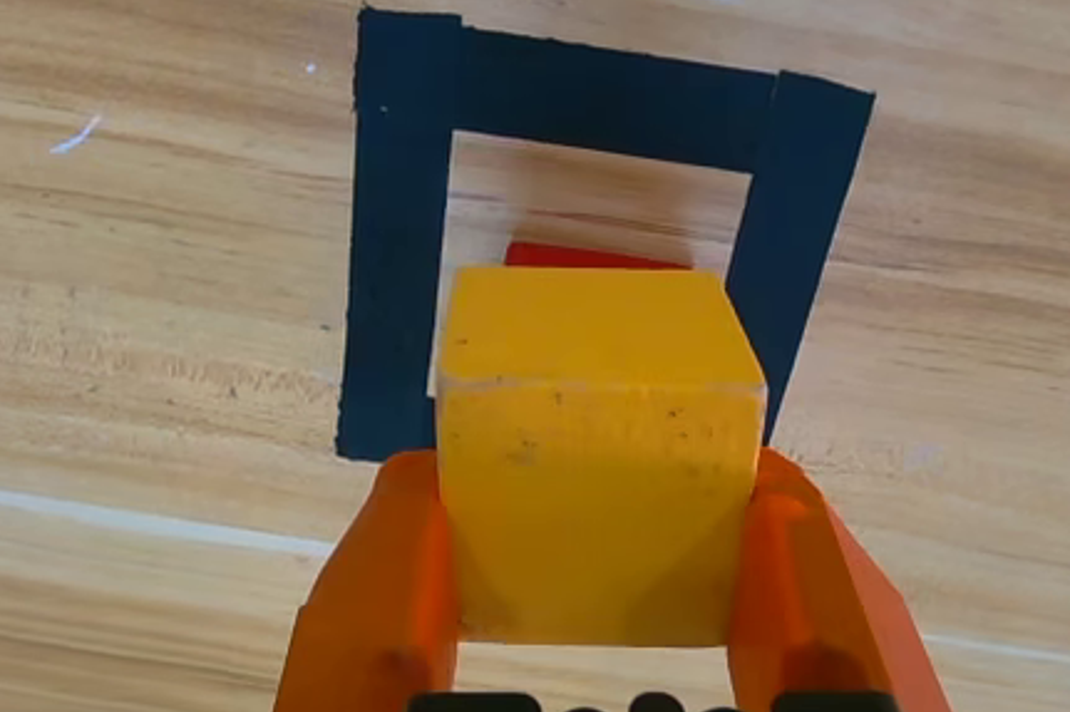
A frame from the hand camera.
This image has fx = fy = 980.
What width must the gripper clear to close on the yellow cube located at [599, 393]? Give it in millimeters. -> 41 millimeters
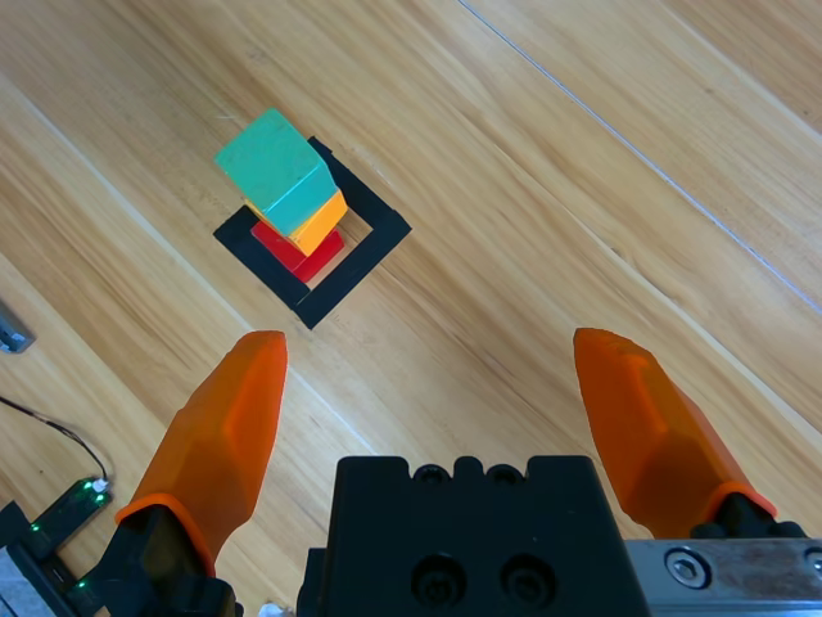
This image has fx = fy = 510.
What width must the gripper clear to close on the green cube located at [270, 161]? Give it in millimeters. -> 53 millimeters
